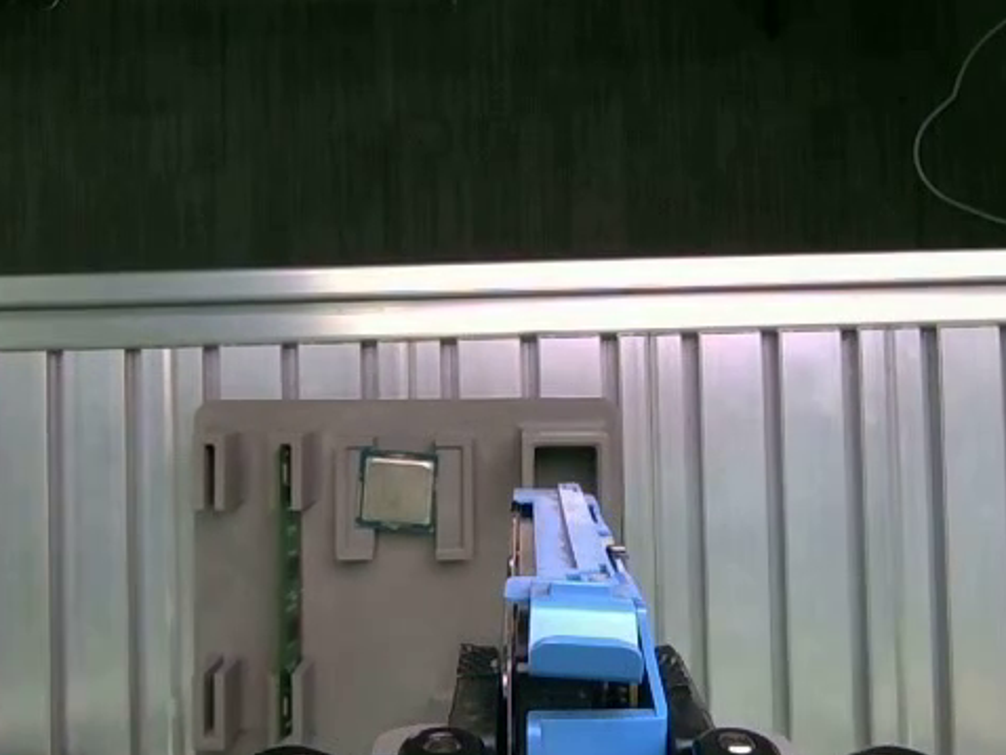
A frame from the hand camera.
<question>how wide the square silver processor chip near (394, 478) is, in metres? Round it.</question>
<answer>0.03</answer>
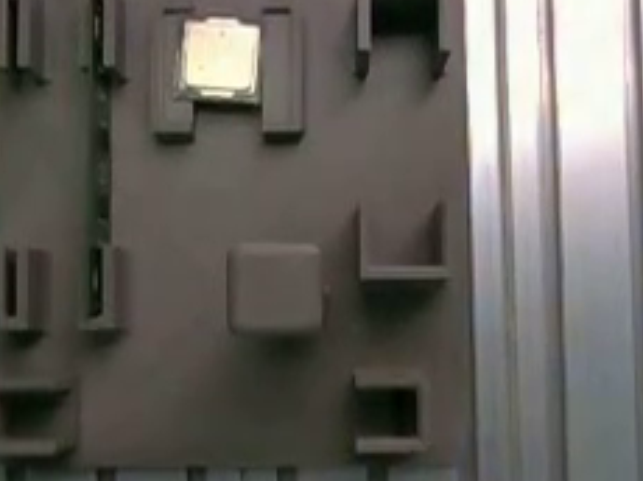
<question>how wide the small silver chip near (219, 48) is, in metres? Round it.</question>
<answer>0.03</answer>
